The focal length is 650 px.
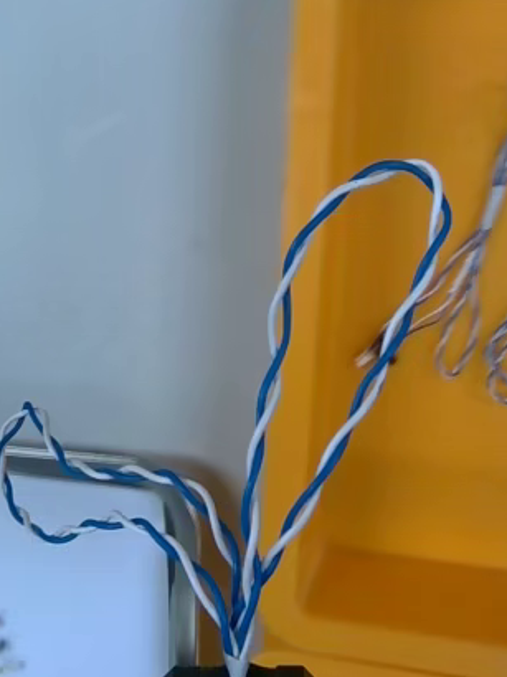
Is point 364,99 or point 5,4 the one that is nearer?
point 364,99

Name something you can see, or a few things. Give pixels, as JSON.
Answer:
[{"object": "springy twisted blue-and-white cable", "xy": [274, 364]}]

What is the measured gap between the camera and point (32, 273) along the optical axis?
0.343 m

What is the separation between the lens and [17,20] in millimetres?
333

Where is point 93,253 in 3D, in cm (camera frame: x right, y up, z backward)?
(-8.2, 4.3, -33.6)

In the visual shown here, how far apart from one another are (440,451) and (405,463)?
0.017 m

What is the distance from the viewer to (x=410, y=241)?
30.4cm

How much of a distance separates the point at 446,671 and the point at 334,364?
139 millimetres

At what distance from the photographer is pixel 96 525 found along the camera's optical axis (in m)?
0.336

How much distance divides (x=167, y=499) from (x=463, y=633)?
5.92 inches

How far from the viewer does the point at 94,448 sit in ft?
1.127

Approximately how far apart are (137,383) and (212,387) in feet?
0.130

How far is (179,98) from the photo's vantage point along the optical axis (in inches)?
12.65

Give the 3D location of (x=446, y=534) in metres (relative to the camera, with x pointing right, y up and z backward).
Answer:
(0.093, -0.095, -0.311)

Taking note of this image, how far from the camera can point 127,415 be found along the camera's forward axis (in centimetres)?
34.0

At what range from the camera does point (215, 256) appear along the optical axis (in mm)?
324

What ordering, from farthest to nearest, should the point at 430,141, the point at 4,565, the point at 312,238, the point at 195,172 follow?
the point at 4,565
the point at 195,172
the point at 430,141
the point at 312,238

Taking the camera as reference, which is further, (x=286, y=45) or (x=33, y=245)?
(x=33, y=245)
